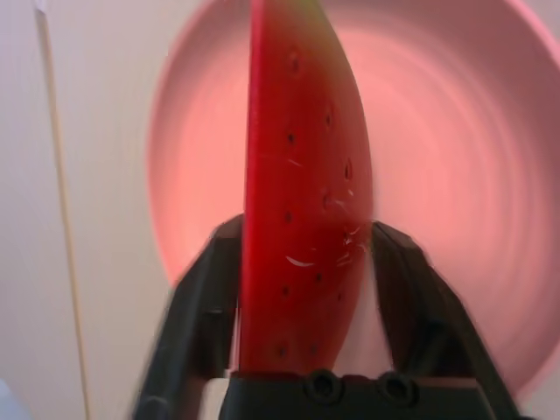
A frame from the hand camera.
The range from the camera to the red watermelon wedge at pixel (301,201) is 3.4in.
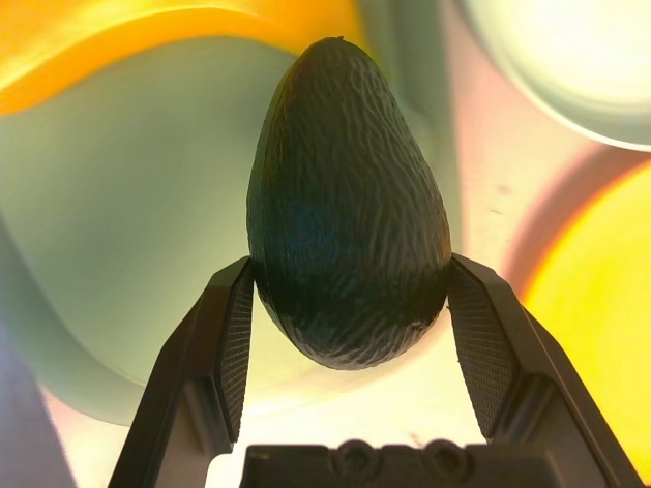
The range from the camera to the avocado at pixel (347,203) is 4.0in.
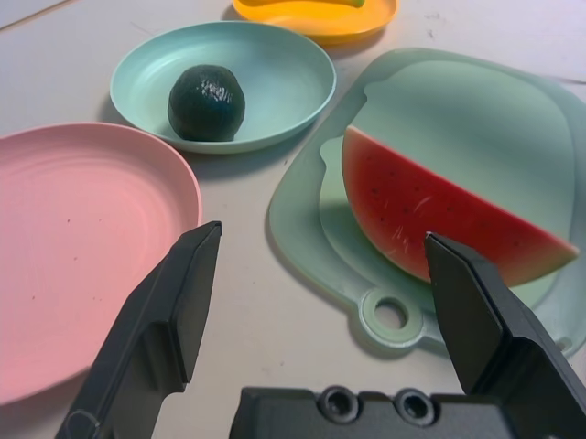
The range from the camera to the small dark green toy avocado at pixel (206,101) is 10.2in.
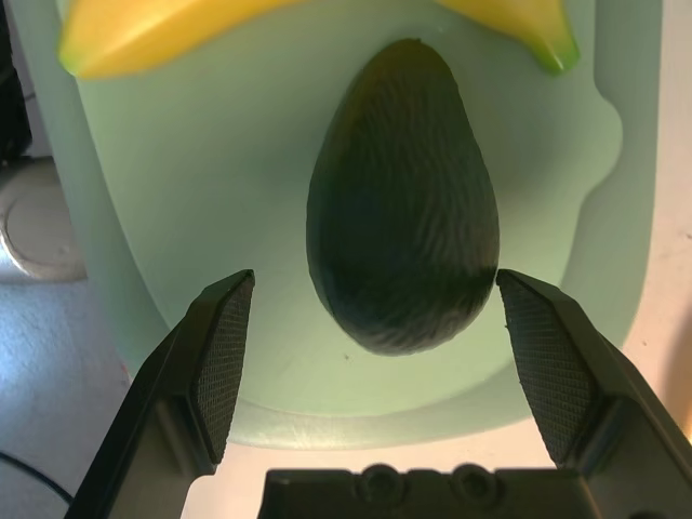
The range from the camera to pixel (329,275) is 4.4in.
